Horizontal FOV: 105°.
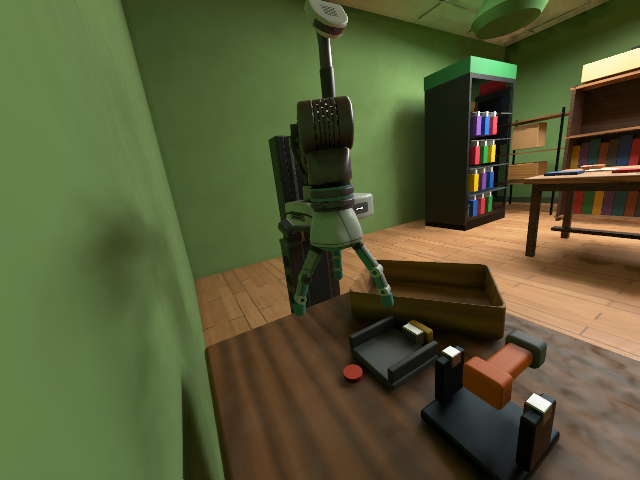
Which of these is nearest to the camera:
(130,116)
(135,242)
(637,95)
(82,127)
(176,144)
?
(82,127)

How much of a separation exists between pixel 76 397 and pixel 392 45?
541.8 centimetres

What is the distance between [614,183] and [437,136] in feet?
7.793

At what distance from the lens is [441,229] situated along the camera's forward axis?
4274 mm

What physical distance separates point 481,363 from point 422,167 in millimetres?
5319

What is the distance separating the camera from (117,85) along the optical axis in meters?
0.662

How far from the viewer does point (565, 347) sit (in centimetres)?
42.8

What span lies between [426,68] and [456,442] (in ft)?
19.110

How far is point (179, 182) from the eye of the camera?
2.989m

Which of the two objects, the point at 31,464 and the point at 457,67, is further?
the point at 457,67

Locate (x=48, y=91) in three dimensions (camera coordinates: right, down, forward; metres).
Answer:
(-0.236, -0.129, 0.215)

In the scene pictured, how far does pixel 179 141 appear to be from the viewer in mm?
2921

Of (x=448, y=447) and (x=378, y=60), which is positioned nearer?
(x=448, y=447)

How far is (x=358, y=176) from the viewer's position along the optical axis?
14.000 feet

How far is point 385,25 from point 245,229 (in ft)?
13.137

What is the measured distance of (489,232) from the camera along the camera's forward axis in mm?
3795

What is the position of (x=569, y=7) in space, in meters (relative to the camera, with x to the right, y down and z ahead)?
(4.422, -4.120, 4.378)

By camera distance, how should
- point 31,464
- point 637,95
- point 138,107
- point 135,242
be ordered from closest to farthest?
point 31,464 → point 135,242 → point 138,107 → point 637,95

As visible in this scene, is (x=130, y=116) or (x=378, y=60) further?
(x=378, y=60)

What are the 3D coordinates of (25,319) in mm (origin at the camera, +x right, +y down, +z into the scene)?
(-144, 39, 121)

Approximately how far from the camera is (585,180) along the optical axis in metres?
2.211

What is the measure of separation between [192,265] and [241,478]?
3.314 m

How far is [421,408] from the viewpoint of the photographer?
1.151 feet
